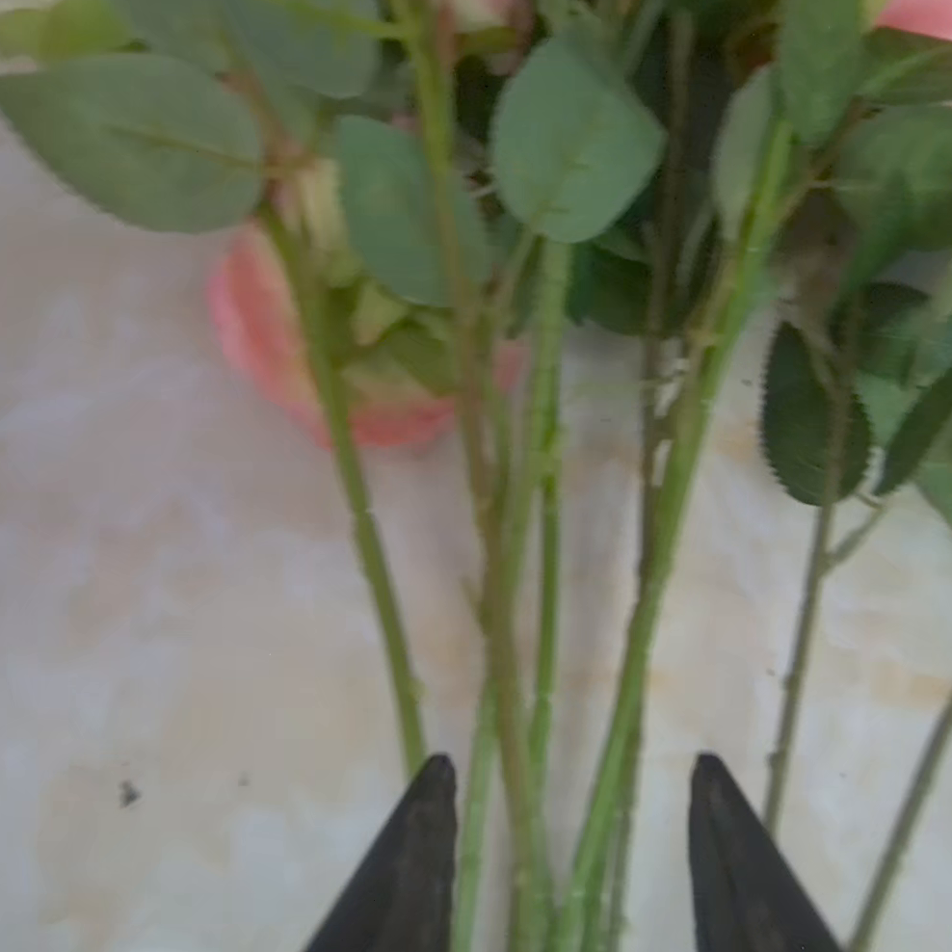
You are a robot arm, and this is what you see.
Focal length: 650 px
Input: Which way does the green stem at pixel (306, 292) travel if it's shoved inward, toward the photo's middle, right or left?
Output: Right.
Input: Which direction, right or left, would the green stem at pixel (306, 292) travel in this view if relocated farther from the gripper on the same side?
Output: Left.
